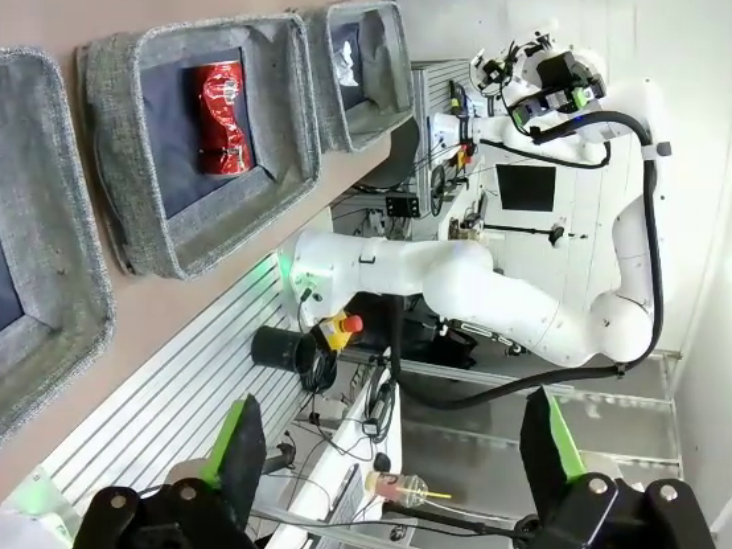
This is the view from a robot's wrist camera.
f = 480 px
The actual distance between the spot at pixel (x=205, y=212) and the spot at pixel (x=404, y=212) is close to 160 cm.
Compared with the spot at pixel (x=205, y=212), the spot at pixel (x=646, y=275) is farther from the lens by 21 cm.
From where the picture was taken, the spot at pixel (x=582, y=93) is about 60 cm away.
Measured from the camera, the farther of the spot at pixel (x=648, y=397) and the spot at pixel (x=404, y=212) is the spot at pixel (x=648, y=397).
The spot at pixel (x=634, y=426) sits 311 cm from the camera.
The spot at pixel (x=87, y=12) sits 32 cm from the camera.
